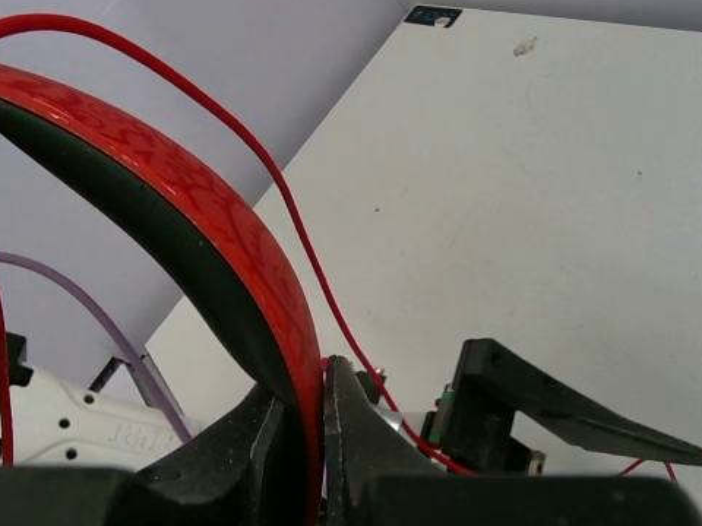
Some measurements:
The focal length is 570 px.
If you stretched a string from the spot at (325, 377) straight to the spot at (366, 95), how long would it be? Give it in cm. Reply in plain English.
Around 81.0 centimetres.
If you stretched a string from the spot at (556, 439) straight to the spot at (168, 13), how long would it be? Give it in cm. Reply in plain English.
Around 69.7 centimetres.
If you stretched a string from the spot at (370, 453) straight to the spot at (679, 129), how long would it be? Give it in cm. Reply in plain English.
Around 58.7 centimetres.
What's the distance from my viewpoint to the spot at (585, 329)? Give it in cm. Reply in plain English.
The depth is 51.2 centimetres.
